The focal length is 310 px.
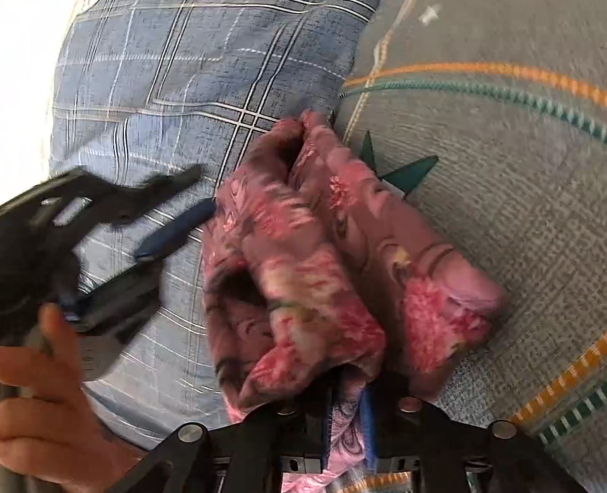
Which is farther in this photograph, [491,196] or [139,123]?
[139,123]

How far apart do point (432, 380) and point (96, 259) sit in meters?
0.440

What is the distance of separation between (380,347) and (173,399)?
1.757ft

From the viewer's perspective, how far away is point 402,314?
0.325 feet

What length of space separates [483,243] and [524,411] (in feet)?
0.207

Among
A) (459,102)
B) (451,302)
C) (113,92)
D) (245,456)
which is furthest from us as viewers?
(113,92)

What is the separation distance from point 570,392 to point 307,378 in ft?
0.257

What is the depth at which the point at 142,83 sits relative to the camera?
10.08 inches

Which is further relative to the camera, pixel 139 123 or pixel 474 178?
pixel 139 123

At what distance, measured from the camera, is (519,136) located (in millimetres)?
89

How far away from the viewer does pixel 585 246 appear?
0.202ft

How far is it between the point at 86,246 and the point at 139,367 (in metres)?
0.229

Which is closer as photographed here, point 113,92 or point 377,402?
point 377,402

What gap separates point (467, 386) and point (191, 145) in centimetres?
30.2

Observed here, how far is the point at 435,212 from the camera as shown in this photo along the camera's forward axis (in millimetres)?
128

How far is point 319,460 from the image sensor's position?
0.064 m

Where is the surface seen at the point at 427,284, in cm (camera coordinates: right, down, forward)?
(3.9, 1.2, 9.1)

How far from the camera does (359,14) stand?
248mm

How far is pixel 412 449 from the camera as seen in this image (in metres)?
0.060

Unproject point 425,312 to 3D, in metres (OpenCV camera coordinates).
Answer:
(0.039, 0.021, 0.091)

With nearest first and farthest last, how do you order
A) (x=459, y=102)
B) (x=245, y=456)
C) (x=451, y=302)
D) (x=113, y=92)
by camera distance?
1. (x=245, y=456)
2. (x=451, y=302)
3. (x=459, y=102)
4. (x=113, y=92)

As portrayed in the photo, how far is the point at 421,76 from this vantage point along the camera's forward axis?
0.500 feet

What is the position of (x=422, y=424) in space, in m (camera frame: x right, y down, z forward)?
(0.030, 0.047, 0.067)
